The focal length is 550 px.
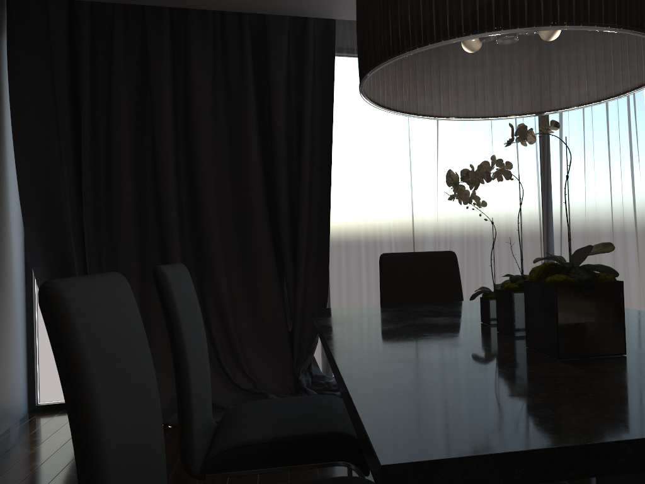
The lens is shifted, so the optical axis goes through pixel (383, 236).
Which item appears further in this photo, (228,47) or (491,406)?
(228,47)

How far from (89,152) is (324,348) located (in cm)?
270

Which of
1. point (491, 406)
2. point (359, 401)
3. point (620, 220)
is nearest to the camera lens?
point (491, 406)

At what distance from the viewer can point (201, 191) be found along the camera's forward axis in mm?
3620

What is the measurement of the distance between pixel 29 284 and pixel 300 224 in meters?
1.78

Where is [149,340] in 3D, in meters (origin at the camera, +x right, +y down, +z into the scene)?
(-1.46, 0.65, 3.45)

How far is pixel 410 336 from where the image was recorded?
145 centimetres

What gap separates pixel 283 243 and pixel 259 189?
400 millimetres

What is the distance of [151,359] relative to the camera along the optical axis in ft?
3.71

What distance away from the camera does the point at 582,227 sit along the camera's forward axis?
4601 millimetres

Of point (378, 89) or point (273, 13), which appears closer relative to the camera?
point (378, 89)

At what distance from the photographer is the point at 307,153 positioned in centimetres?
381

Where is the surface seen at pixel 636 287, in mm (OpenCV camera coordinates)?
(2166, 433, 4745)

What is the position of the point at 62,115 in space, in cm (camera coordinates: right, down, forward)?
(-198, -75, 342)

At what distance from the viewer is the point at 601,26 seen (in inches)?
42.8

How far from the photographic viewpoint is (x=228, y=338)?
365 cm

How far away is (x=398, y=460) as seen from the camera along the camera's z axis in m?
0.61

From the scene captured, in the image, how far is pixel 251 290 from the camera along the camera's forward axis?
12.3 ft

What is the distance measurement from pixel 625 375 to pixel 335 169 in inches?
130

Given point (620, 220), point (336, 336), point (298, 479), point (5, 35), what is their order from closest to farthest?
1. point (336, 336)
2. point (298, 479)
3. point (5, 35)
4. point (620, 220)

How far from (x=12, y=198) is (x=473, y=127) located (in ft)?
10.5

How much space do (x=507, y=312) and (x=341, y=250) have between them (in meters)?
2.75

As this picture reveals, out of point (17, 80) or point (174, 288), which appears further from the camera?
point (17, 80)
